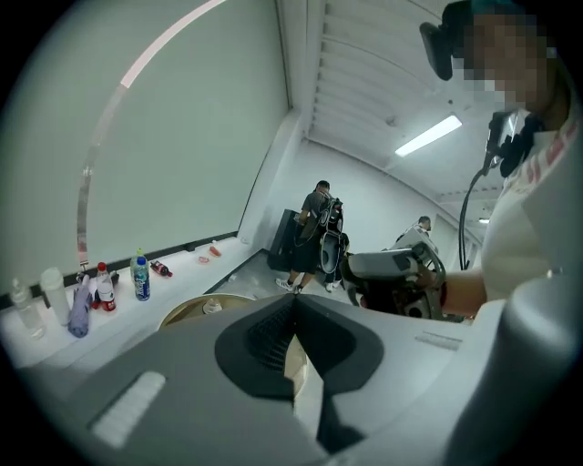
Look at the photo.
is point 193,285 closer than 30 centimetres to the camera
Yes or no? No.
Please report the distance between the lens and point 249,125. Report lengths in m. Approx. 1.085 metres.
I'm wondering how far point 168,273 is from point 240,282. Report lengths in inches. Approx. 39.8 inches.
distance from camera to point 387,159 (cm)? Approx. 253.0 centimetres.
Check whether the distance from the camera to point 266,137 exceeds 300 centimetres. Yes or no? No.
